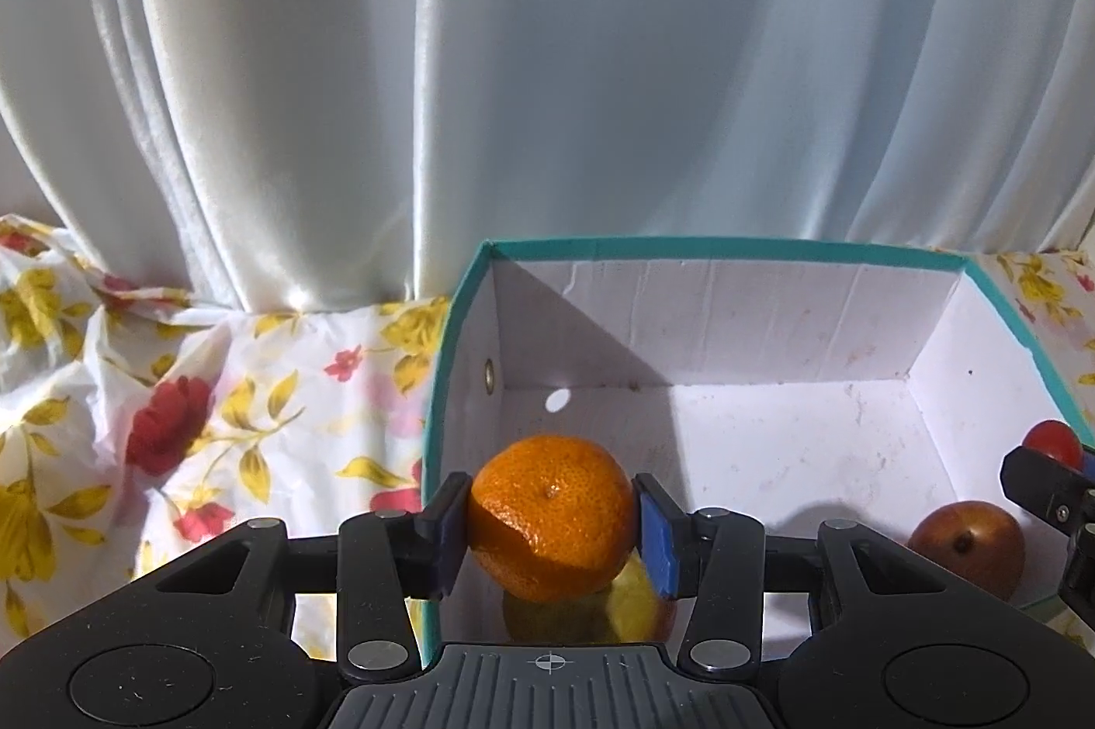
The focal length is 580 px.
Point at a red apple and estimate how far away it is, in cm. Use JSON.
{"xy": [975, 540], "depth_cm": 20.7}
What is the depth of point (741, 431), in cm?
32.3
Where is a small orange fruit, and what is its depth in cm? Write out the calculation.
Position in the image: (552, 519)
Endpoints: (467, 518), (635, 518)
Size in the image = 635 − 467 = 168 px
Physical size ≈ 3.7 cm
Depth = focal length × physical size ÷ size in the image = 580 × 3.7 ÷ 168 = 12.8 cm
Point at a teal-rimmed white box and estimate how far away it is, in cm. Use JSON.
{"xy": [798, 385], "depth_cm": 34.6}
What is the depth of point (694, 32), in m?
0.304
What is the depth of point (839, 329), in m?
0.318
